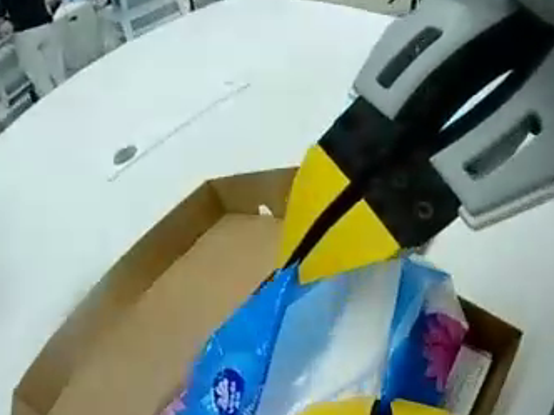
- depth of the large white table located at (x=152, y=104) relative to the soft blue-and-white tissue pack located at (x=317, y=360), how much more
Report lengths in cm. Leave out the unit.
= 46.9
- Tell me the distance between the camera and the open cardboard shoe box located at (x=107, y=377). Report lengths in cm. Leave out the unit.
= 23.6
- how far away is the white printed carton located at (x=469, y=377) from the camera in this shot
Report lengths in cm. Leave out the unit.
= 17.3
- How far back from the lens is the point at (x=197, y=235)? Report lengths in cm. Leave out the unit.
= 35.1
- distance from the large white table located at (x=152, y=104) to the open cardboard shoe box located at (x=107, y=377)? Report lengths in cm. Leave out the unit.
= 47.8
